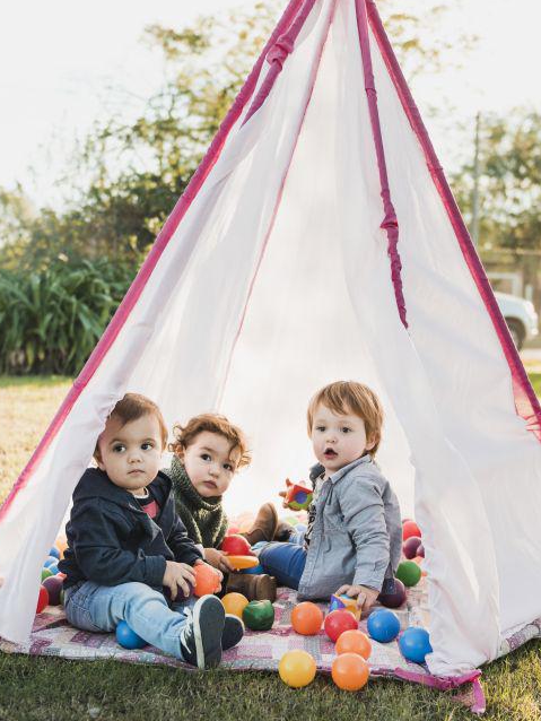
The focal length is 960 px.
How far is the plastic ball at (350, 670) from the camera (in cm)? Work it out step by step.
Opposite edges: (350, 653), (350, 692)
Actual size ≈ 12.3 cm
Size in the image = 692 − 653 = 39 px
Distance from the camera = focal length × actual size ÷ size in the image = 960 × 12.3 ÷ 39 = 302.8 cm
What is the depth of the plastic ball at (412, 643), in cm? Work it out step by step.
Opposite edges: (414, 626), (414, 663)
Actual size ≈ 12.5 cm
Size in the image = 663 − 626 = 37 px
Distance from the camera = focal length × actual size ÷ size in the image = 960 × 12.5 ÷ 37 = 324.3 cm
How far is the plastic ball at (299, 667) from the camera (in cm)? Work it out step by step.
Opposite edges: (297, 649), (297, 689)
Actual size ≈ 12.6 cm
Size in the image = 689 − 649 = 40 px
Distance from the camera = focal length × actual size ÷ size in the image = 960 × 12.6 ÷ 40 = 302.4 cm
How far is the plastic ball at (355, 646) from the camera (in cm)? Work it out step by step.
Opposite edges: (335, 646), (371, 646)
Actual size ≈ 12.3 cm
Size in the image = 371 − 335 = 36 px
Distance from the camera = focal length × actual size ÷ size in the image = 960 × 12.3 ÷ 36 = 328.0 cm
